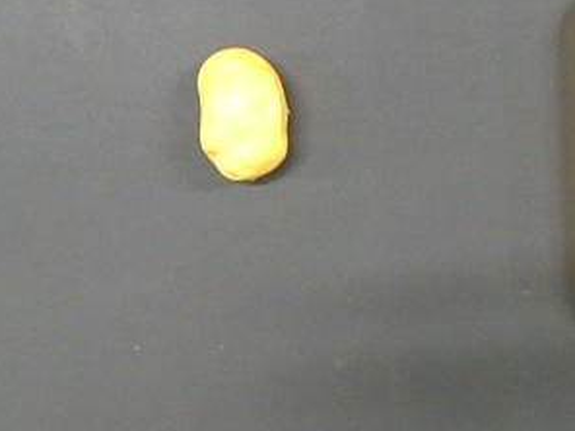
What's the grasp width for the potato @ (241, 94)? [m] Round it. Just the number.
0.06

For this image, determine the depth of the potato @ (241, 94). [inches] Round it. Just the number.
20

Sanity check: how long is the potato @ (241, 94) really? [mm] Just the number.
92

